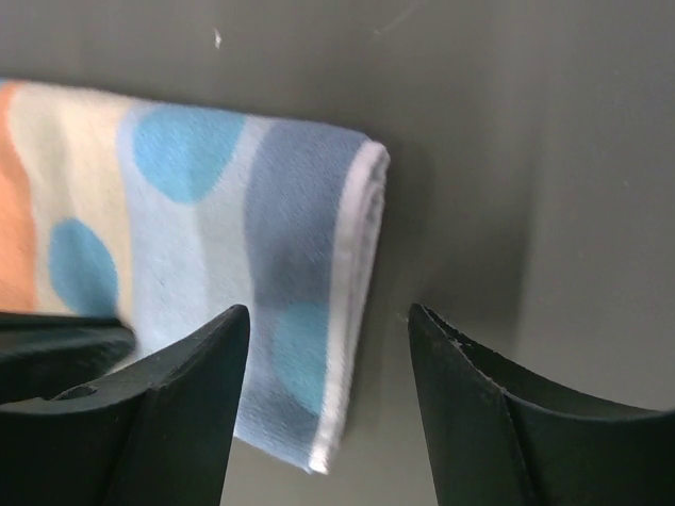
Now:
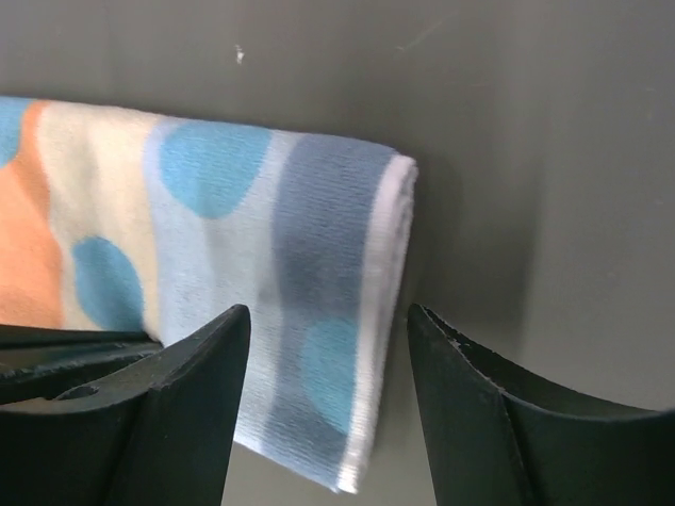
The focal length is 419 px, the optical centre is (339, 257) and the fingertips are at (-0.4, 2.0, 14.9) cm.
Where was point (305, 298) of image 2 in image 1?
[277, 283]
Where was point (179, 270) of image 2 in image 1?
[153, 254]
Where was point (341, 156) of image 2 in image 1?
[313, 142]
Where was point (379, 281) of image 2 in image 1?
[349, 266]
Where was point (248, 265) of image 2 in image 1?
[221, 250]
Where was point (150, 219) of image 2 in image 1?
[124, 203]
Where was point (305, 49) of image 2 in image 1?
[281, 34]
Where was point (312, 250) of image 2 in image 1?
[284, 236]
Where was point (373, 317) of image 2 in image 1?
[343, 302]
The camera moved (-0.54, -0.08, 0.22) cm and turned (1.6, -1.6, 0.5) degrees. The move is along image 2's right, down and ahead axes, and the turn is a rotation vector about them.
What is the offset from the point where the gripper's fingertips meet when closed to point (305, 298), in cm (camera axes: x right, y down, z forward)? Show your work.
Match in image 1: (277, 283)
Lens distortion: small
With the camera's turn undone = (277, 283) rotated by (-1.6, 1.6, -0.5) degrees = (289, 295)
Parallax in x = 289 - 305 = -16 px
Pixels from centre = 289 - 339 = -50 px
Depth = (focal length * move right - pixels from centre * move ahead) / parallax = (419 * (-0.54) - (-50) * 0.22) / (-16) = (-226.26 - (-11)) / (-16) = -215.26 / (-16) = 13.5 cm
Right of the camera = (x - centre x) * depth / focal length = (305 - 339) * 13.5 / 419 = -1.1 cm
Down from the camera = (y - centre y) * depth / focal length = (298 - 257) * 13.5 / 419 = 1.3 cm
From the fingertips = (right, down, depth) - fingertips = (-1.1, 1.3, 13.5) - (-0.4, 2.0, 14.9) = (-0.7, -0.7, -1.4) cm
Between the fingers? maybe
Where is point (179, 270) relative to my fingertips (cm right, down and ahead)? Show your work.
Match in image 1: (153, 254)
Lens distortion: small
With the camera's turn undone = (153, 254) rotated by (-1.6, 1.6, -0.5) degrees = (167, 267)
Parallax in x = 167 - 179 = -12 px
Pixels from centre = 167 - 339 = -172 px
Depth = (focal length * move right - pixels from centre * move ahead) / parallax = (419 * (-0.54) - (-172) * 0.22) / (-12) = (-226.26 - (-37.84)) / (-12) = -188.42 / (-12) = 15.7 cm
Right of the camera = (x - centre x) * depth / focal length = (179 - 339) * 15.7 / 419 = -6.0 cm
Down from the camera = (y - centre y) * depth / focal length = (270 - 257) * 15.7 / 419 = 0.5 cm
From the fingertips = (right, down, depth) - fingertips = (-6.0, 0.5, 15.7) - (-0.4, 2.0, 14.9) = (-5.6, -1.5, 0.8) cm
Between the fingers? no
